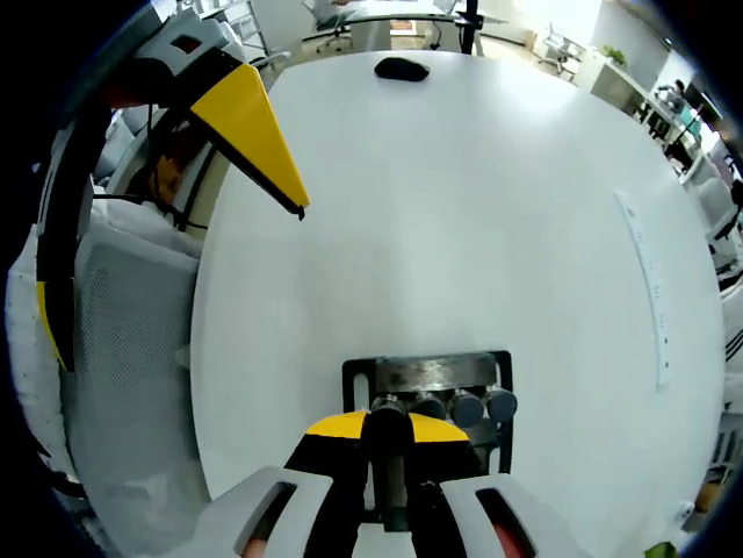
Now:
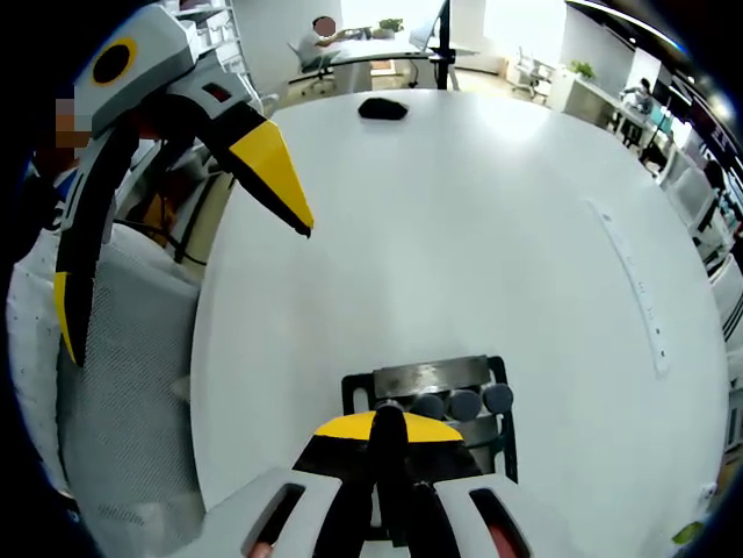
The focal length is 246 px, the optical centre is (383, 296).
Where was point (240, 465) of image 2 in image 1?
[241, 444]
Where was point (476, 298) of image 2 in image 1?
[490, 287]
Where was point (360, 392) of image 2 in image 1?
[361, 379]
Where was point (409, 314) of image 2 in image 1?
[418, 299]
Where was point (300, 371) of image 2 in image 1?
[301, 353]
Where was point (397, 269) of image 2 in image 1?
[408, 248]
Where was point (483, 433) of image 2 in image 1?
[482, 435]
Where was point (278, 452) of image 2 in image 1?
[277, 434]
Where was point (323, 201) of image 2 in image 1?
[331, 168]
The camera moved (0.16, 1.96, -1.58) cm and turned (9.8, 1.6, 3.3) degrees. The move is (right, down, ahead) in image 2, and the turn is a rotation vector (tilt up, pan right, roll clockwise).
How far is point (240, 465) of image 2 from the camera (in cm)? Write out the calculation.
Match in image 1: (241, 444)
Lens distortion: too large to triangulate
Depth by eye: about 15.9 cm
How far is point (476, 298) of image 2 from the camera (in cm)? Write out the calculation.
Match in image 1: (490, 287)
Lens distortion: small
Without the rotation = (490, 287) rotated by (-9.8, -1.6, -3.3) degrees = (483, 323)
Disparity in y = 323 - 298 = 25 px
Pixels from centre = 323 - 296 = 27 px
Depth = (focal length * move down - pixels from centre * move ahead) / disparity = (246 * 1.96 - 27 * (-1.58)) / 25 = (482.16 - (-42.66)) / 25 = 524.82 / 25 = 21.0 cm
